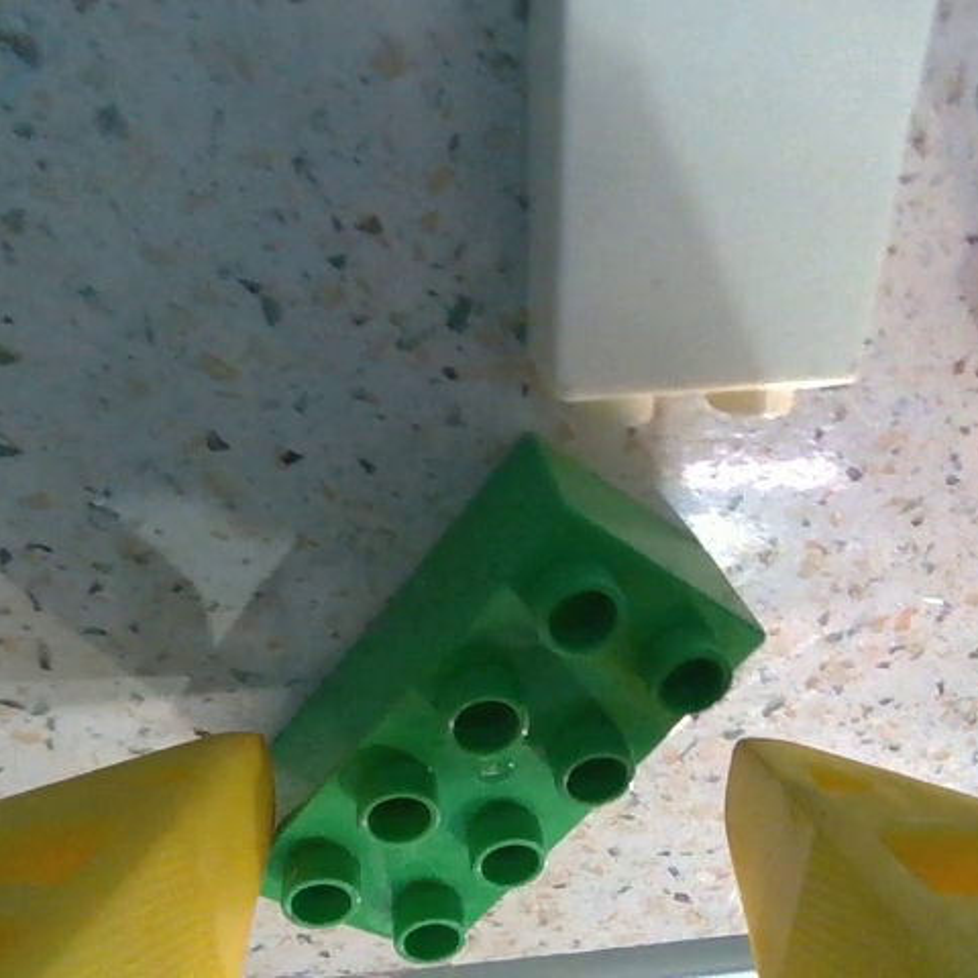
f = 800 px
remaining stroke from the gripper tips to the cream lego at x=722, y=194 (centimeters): 0.7
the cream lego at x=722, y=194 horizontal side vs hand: right
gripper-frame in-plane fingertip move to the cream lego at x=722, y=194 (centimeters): right by 1.9; up by 6.4
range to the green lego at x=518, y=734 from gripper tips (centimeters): 1.0
